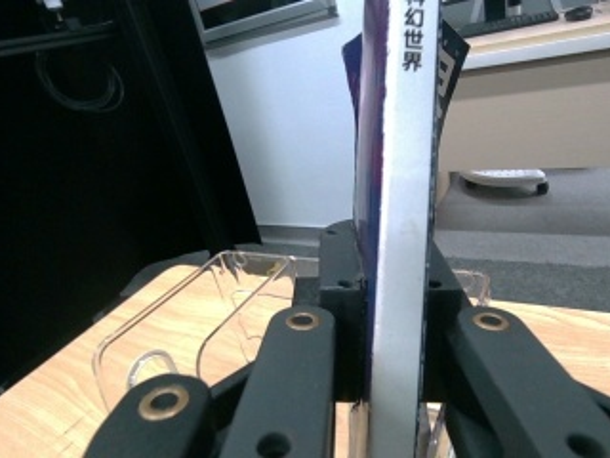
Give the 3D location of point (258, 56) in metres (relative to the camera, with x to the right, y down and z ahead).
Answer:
(-0.180, -0.676, 1.636)

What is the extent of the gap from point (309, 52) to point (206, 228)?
82.1cm

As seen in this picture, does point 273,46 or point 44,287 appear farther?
point 273,46

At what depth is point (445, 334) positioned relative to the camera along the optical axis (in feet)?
0.250

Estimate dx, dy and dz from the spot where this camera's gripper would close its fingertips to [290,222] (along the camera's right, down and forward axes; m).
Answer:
(-0.082, -0.041, 1.913)

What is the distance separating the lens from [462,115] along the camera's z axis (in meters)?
1.340

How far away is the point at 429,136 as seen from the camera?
0.204 feet

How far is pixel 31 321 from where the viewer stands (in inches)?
52.35

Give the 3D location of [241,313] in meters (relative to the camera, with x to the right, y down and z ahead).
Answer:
(-0.050, 0.068, 0.334)

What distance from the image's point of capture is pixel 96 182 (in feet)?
4.851

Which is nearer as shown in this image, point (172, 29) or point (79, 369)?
point (79, 369)

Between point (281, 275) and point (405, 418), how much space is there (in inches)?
11.26

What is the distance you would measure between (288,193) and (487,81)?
3.232ft

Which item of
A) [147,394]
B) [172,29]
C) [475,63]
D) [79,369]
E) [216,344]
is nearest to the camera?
[147,394]

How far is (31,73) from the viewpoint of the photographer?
1303mm

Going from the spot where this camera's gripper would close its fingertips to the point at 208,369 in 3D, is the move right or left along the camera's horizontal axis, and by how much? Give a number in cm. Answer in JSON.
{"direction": "left", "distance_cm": 8.0}

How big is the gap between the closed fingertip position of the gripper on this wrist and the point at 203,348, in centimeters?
19.4

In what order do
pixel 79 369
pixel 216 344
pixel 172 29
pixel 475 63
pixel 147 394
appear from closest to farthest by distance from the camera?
pixel 147 394
pixel 216 344
pixel 79 369
pixel 475 63
pixel 172 29

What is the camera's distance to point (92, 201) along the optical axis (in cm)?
147.5

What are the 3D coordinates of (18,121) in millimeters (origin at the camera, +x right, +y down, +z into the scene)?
(-845, -319, 1277)

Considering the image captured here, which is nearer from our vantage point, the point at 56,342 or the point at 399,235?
the point at 399,235

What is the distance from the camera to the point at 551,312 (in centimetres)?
39.8

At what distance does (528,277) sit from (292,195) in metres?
1.051

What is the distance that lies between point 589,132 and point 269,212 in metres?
1.363

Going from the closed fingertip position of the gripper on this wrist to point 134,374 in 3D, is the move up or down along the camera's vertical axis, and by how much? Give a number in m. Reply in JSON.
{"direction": "down", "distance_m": 0.101}

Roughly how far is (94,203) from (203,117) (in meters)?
0.509

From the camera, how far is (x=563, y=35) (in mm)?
1117
